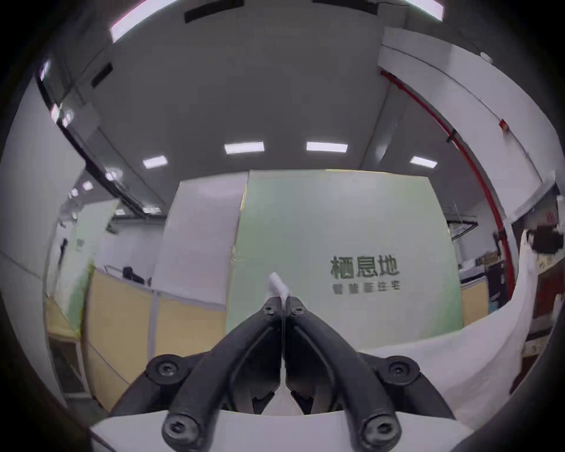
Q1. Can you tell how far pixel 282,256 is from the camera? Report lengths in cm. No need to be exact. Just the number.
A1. 70

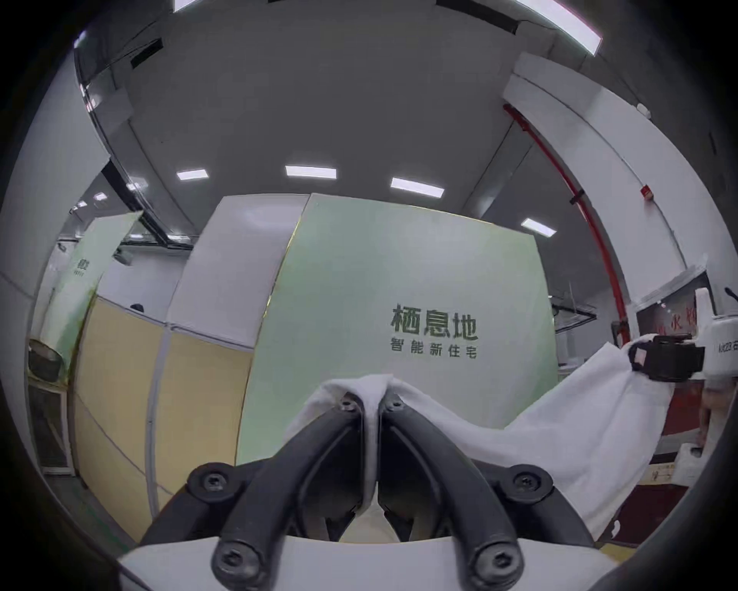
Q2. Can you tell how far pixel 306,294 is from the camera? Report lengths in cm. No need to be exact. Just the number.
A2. 71

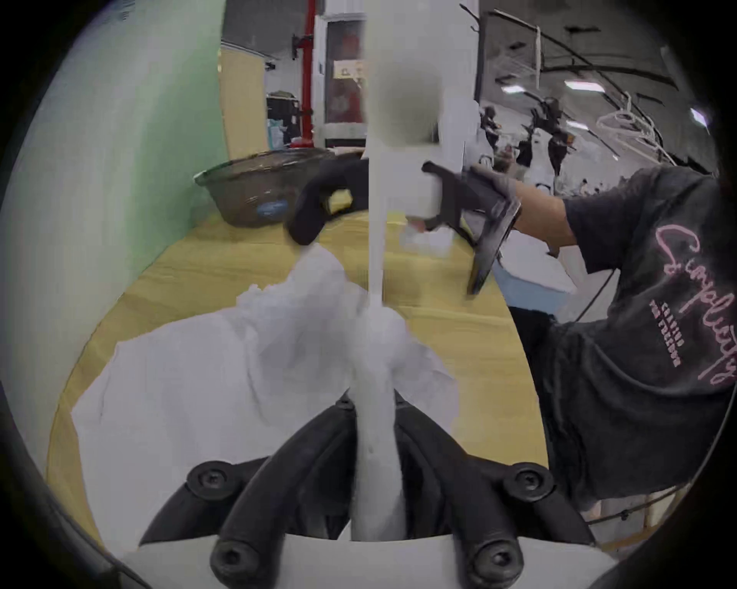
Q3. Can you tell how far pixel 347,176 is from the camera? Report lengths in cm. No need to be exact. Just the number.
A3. 14

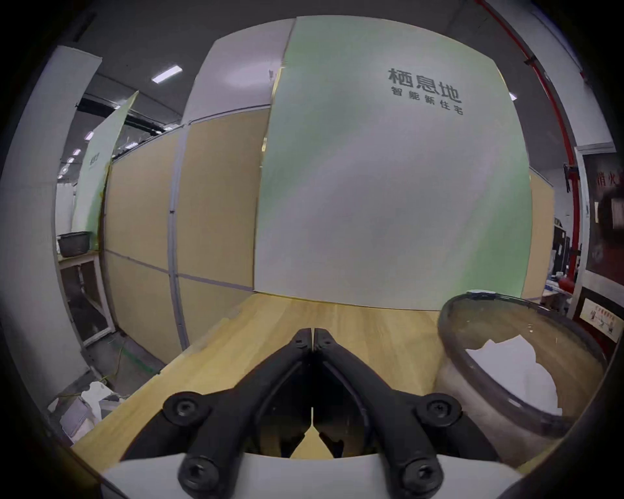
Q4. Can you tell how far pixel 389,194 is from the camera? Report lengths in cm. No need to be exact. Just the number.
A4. 50

